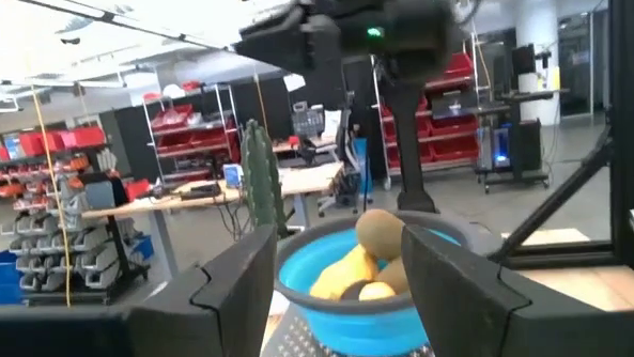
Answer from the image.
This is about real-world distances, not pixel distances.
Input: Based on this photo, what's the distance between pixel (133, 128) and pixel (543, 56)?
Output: 5.60 meters
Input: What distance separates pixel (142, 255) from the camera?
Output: 3.34 meters
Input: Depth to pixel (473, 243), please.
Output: 0.31 meters
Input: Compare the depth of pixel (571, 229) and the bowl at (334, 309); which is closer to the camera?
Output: the bowl at (334, 309)
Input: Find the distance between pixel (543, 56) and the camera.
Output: 3.91 meters
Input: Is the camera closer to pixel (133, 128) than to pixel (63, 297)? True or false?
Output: false
